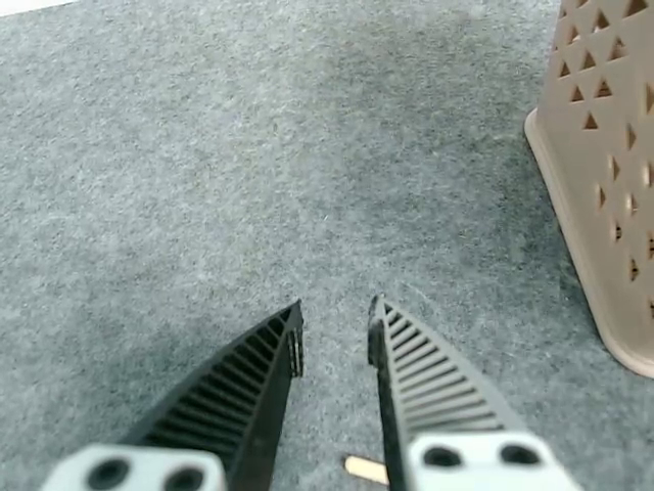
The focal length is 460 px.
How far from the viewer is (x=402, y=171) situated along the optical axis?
0.760 ft

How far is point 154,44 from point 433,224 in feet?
0.811

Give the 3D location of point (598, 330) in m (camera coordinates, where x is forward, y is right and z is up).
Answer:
(0.171, 0.101, -0.031)

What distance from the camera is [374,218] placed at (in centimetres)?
21.9

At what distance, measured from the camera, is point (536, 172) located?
0.217 m

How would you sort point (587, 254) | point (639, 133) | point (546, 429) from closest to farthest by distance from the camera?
point (639, 133)
point (546, 429)
point (587, 254)

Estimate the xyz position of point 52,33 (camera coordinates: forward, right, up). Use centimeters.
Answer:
(35.9, -21.2, 16.5)

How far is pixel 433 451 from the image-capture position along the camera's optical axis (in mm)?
72

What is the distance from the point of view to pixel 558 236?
0.197m

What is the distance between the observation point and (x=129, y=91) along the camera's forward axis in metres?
0.307

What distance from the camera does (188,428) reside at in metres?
0.084

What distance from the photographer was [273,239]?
0.223 meters

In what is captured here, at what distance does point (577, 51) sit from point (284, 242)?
0.142 meters

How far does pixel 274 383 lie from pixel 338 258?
111 mm

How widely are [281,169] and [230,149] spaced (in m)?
0.036

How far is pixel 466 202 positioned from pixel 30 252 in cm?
22.7

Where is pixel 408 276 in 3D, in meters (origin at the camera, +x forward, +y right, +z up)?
(0.200, 0.036, -0.014)

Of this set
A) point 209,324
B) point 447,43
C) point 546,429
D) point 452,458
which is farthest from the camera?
point 447,43

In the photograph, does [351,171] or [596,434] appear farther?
[351,171]

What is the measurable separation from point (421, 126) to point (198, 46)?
17.4 cm

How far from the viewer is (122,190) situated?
0.851 feet

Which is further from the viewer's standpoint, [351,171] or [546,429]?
[351,171]

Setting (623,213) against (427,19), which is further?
(427,19)
